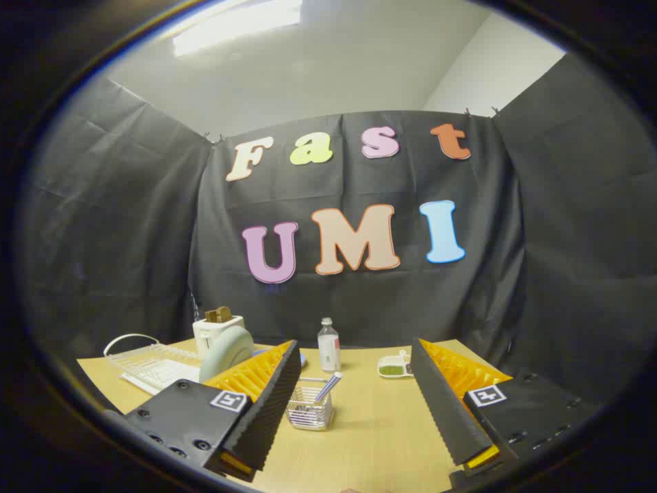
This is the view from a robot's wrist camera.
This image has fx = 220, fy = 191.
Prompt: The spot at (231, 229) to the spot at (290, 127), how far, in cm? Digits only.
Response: 77.9

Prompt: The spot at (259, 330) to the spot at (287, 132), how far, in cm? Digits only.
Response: 126.0

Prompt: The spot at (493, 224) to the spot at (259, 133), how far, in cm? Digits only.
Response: 143.3

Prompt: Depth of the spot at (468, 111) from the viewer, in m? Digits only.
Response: 1.031

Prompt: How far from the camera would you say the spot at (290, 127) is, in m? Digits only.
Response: 1.182

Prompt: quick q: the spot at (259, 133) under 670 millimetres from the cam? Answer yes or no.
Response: No

